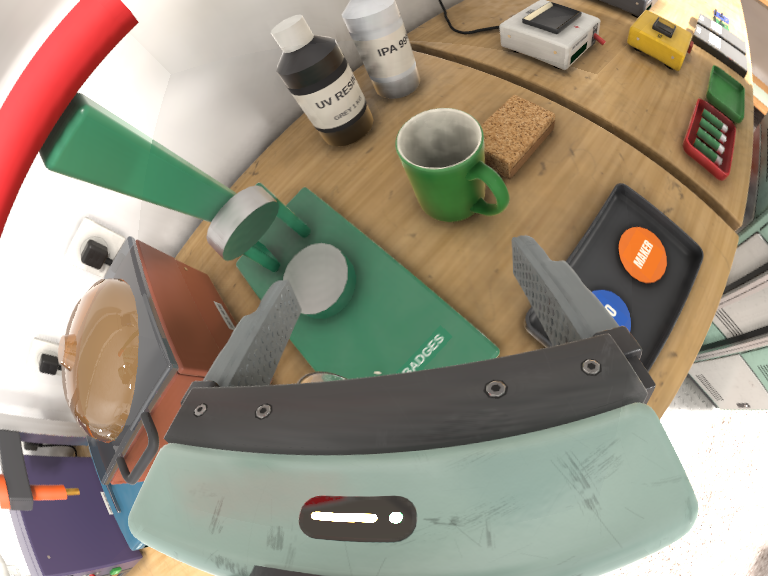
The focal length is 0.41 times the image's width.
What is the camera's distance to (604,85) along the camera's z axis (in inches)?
12.66

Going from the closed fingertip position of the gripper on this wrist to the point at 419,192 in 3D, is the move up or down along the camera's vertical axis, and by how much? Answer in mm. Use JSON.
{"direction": "up", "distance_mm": 86}

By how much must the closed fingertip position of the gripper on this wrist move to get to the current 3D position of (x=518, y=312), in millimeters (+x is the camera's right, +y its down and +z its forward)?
(121, 29, 129)

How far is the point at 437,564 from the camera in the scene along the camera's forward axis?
31 millimetres

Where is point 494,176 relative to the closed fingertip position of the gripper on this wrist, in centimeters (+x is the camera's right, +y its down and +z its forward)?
(8.4, -8.6, 8.6)

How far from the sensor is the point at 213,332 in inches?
11.63

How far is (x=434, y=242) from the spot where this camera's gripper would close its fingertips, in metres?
0.187

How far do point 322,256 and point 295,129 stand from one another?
28.3cm

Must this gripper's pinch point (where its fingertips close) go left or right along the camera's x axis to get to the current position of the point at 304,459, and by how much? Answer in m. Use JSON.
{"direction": "left", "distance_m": 0.022}

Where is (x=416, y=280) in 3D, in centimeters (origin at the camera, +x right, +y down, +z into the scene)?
(3.1, -0.7, 30.4)

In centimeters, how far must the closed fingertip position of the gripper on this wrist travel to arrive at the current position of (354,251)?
18.8

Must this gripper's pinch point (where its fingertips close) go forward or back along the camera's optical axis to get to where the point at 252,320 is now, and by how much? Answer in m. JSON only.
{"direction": "back", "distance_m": 0.026}

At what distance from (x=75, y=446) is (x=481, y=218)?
1.054 m

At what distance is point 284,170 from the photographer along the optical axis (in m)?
0.435

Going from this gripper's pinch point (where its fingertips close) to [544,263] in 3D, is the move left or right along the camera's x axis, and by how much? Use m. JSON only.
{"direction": "right", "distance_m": 0.054}

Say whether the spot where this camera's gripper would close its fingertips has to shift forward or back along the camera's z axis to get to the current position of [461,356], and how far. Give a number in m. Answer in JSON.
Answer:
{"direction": "forward", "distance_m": 0.117}

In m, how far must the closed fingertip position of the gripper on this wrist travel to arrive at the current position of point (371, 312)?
0.159

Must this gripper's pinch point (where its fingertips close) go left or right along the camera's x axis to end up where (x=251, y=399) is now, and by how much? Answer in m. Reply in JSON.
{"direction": "left", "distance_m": 0.040}

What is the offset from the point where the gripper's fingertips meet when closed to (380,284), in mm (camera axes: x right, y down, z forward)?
(-11, 3, 161)

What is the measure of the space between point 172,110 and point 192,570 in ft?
2.274
